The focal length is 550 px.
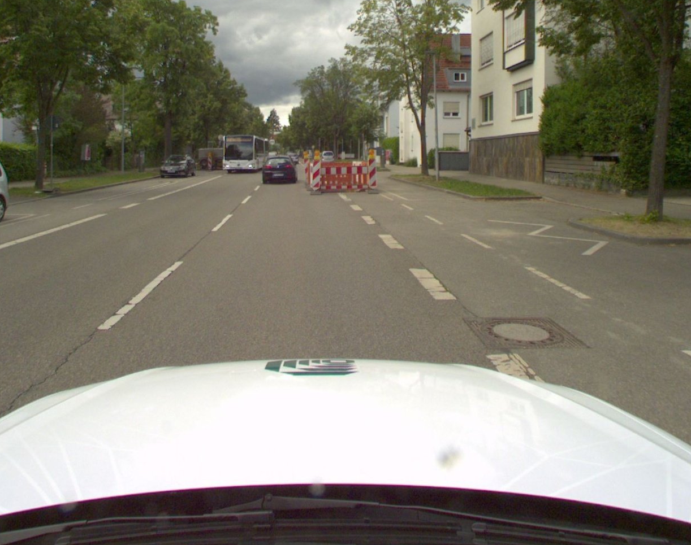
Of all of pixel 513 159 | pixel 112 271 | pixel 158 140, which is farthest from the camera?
pixel 158 140

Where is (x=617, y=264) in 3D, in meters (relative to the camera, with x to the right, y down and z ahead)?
(3.58, -0.16, 7.75)

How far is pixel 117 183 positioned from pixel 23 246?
63.4 ft

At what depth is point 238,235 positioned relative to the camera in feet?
33.6

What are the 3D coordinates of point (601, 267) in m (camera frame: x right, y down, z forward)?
(3.25, -0.11, 7.45)

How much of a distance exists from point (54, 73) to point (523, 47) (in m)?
18.8

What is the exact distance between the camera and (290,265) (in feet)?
24.9

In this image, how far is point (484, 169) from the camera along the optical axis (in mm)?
29074

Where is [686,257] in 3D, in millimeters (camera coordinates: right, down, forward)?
(4735, -260, 8210)

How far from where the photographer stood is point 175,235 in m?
10.4

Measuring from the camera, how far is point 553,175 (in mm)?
21402

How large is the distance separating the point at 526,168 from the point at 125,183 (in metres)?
19.8

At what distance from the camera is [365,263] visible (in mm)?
7799

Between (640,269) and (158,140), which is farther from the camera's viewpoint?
(158,140)

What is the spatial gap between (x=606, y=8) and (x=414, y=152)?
40.0 meters

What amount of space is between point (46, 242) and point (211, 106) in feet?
163

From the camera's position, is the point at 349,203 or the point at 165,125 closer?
the point at 349,203

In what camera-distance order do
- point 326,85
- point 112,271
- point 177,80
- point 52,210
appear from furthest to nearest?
point 326,85
point 177,80
point 52,210
point 112,271

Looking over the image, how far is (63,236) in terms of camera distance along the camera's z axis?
1035 centimetres

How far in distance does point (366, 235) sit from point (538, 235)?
3.06 metres

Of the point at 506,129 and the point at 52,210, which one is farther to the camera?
the point at 506,129

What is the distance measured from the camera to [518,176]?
24677 millimetres

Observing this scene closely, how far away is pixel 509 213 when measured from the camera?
1370 centimetres
